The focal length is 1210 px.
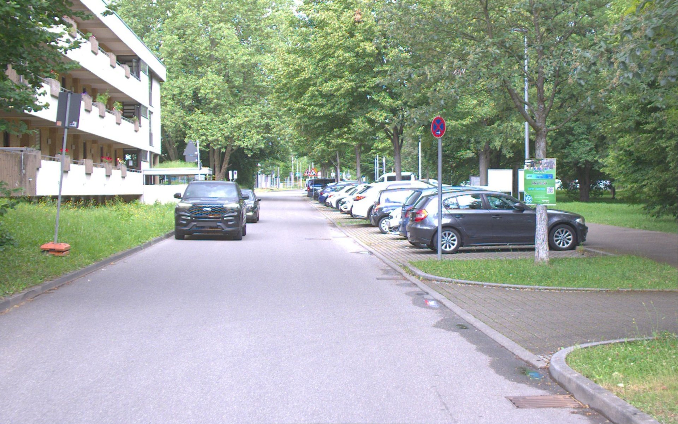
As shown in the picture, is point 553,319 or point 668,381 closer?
point 668,381

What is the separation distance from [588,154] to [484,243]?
162 ft

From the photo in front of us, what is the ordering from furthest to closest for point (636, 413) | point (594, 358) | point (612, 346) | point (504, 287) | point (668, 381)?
point (504, 287)
point (612, 346)
point (594, 358)
point (668, 381)
point (636, 413)

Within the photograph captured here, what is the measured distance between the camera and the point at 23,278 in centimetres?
1710

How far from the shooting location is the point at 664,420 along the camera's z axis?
25.5 feet

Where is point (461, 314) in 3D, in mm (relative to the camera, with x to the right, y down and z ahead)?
(1577, 1349, 15326)

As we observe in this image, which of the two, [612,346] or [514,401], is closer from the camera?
[514,401]

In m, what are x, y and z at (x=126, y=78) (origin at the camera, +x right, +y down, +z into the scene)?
(-10.79, -6.61, 62.13)

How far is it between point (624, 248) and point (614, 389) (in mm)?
17887

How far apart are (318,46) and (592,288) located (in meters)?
30.8

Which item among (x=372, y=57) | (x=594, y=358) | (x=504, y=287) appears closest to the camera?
(x=594, y=358)

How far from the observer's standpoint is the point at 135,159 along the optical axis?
213 ft

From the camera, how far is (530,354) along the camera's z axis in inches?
456

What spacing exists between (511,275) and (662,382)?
10.9m

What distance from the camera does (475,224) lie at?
89.7 ft

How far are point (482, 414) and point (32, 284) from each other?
9721mm

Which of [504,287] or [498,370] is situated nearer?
[498,370]

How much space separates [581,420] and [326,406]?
5.99ft

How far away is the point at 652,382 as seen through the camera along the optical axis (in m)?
9.45

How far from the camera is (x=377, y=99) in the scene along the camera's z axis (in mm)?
48194

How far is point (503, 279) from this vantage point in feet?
64.7

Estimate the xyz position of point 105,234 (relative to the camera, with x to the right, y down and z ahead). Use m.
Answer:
(-5.05, 0.57, 26.45)

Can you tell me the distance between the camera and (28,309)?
15353 mm
